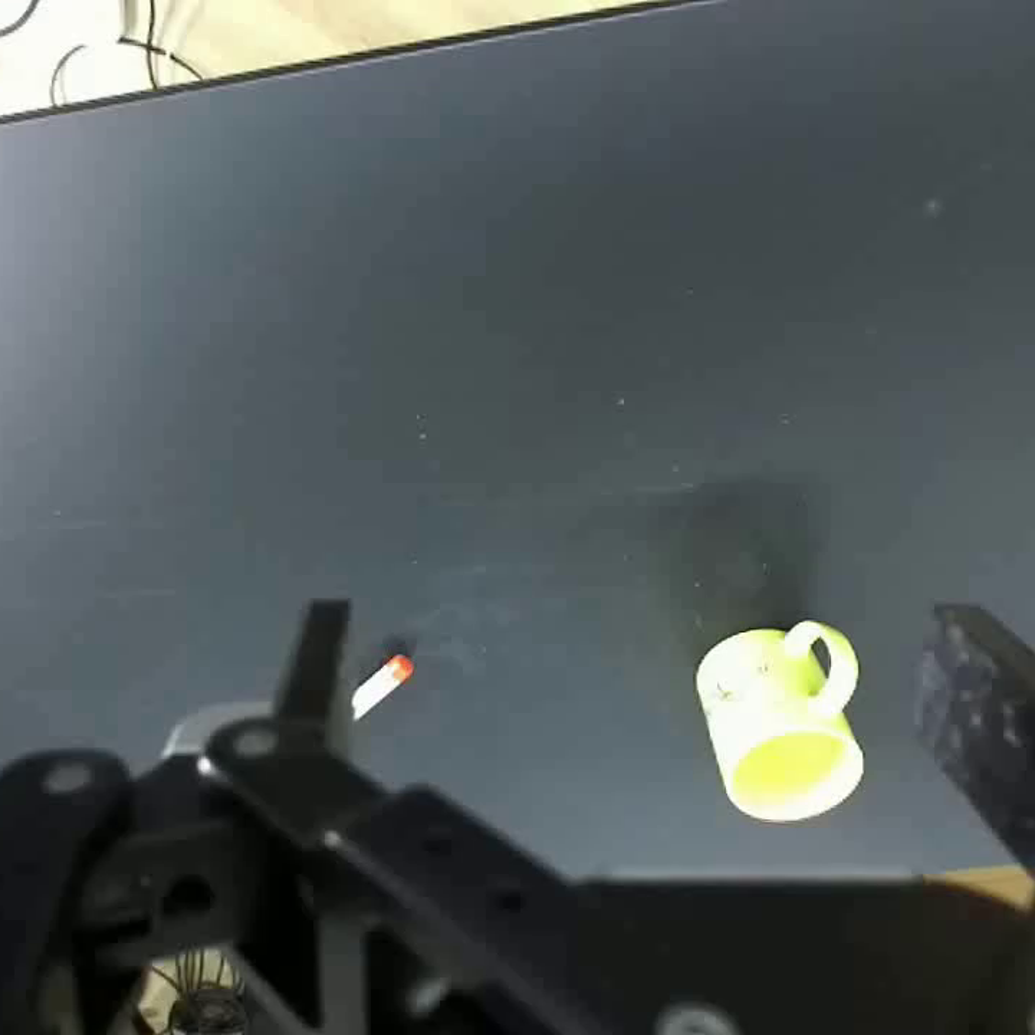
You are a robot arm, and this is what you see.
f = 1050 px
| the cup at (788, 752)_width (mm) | 87 |
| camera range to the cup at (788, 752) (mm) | 698 |
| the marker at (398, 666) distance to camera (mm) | 729 |
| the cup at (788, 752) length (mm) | 125 |
